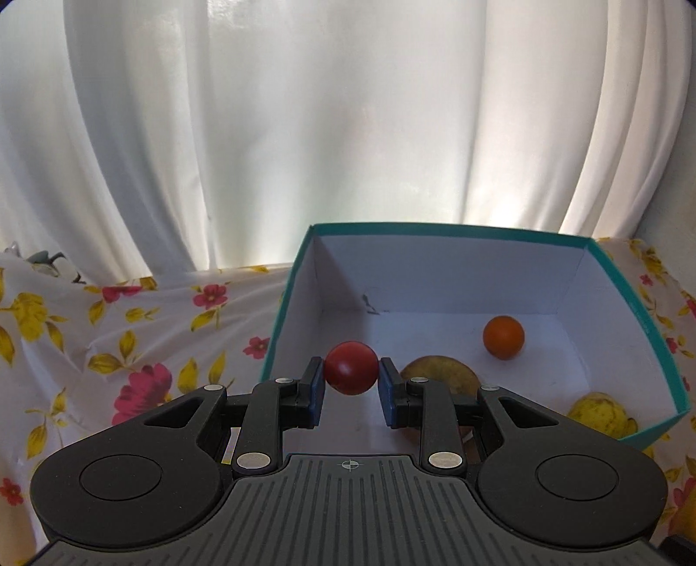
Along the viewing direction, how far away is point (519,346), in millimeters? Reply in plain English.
The depth is 273 mm.
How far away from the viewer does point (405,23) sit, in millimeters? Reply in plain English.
I'd say 230 mm.
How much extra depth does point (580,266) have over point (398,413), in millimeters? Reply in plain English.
About 179 mm.
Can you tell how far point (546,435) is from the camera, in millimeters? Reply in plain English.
Roughly 62 mm.
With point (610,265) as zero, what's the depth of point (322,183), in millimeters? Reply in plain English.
It's 115 mm deeper.
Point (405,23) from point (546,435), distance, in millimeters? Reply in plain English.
Roughly 331 mm.
